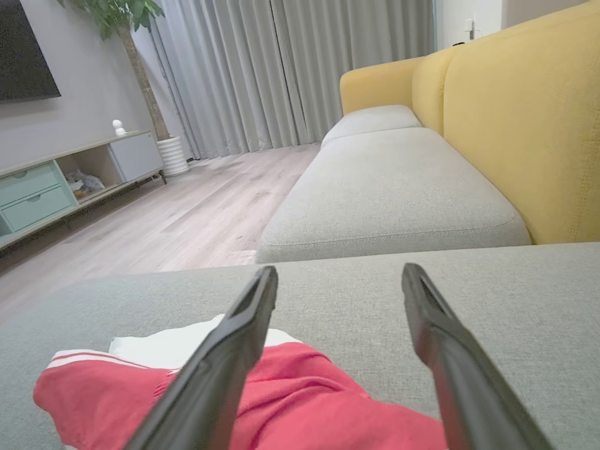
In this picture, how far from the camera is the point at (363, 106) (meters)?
~2.842m

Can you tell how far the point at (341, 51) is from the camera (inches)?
~132.6in

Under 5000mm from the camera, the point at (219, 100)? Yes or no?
Yes

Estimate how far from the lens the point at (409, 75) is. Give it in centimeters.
~252.2cm

